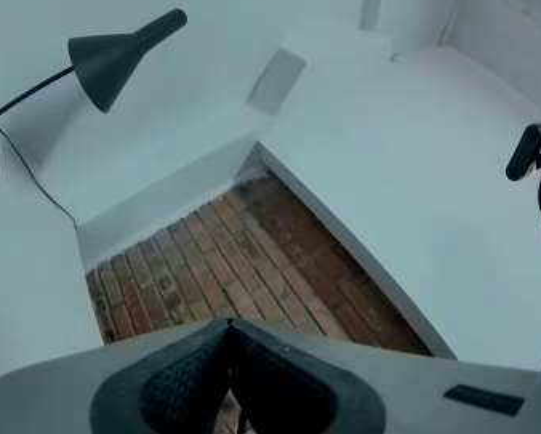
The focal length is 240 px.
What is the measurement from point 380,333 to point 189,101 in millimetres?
850

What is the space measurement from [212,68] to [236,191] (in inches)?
16.05

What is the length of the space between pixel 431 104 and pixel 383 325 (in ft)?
2.813

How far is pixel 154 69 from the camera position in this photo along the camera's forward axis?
50.7cm

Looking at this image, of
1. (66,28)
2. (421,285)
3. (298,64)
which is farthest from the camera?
(298,64)

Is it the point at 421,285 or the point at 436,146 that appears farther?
the point at 436,146

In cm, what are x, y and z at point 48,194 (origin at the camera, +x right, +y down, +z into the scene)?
(-55.4, -5.1, 45.1)

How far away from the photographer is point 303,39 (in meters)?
0.730

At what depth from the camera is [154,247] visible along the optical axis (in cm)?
70.1

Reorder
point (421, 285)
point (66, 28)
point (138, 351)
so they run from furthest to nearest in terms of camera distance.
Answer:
point (421, 285)
point (66, 28)
point (138, 351)

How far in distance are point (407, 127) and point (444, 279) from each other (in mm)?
530

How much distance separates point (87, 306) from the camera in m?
0.412

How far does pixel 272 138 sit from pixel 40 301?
73.0 centimetres

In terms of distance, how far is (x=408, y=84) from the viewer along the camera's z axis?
94.0 cm

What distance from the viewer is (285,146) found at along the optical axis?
2.419 feet

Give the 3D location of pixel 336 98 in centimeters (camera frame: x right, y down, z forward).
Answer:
(26.4, -44.4, 86.1)

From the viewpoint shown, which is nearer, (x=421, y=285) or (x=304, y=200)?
(x=421, y=285)

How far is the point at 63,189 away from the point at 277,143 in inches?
26.70

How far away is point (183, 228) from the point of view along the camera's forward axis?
74.2 centimetres

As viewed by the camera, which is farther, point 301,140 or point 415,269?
point 301,140

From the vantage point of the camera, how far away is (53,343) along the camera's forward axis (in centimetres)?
26.1

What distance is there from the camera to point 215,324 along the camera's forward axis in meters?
0.097

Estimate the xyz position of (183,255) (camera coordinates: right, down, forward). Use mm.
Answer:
(-261, 120, 694)
